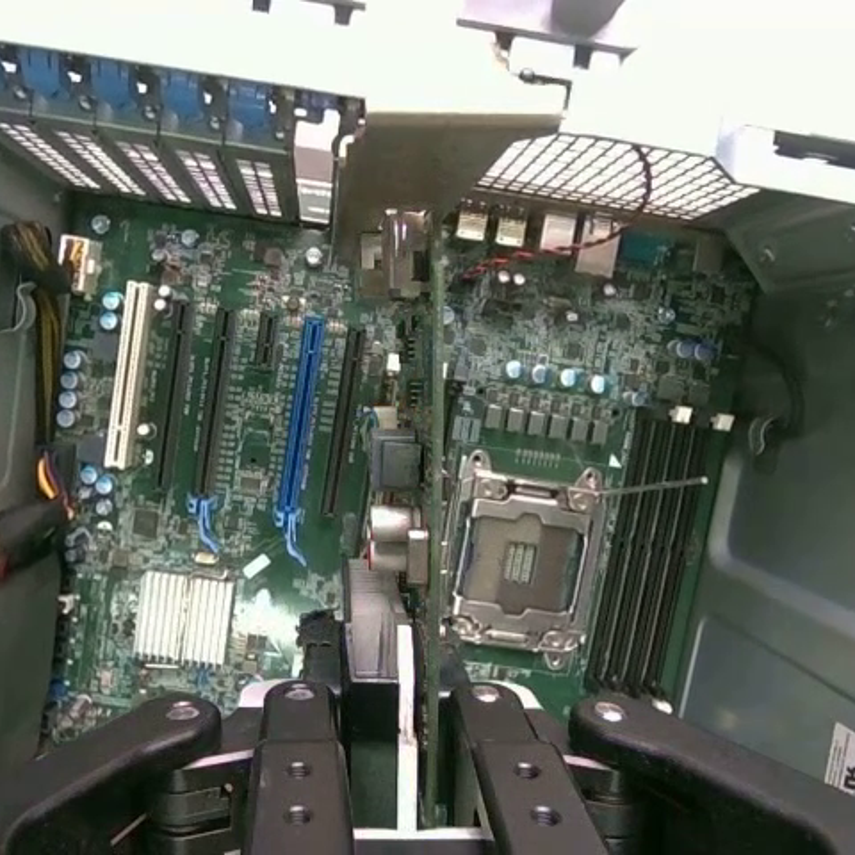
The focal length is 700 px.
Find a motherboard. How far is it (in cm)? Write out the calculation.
Location: (260, 423)
Edges: (78, 469), (712, 490)
Span in the image = √((712 − 78)² + (490 − 469)²) = 634 px
Physical span ≈ 30.5 cm
Depth = focal length × physical span / span in the image = 700 × 30.5 / 634 = 33.7 cm
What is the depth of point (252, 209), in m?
0.307
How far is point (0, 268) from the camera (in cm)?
27.3
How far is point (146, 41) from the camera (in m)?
0.176
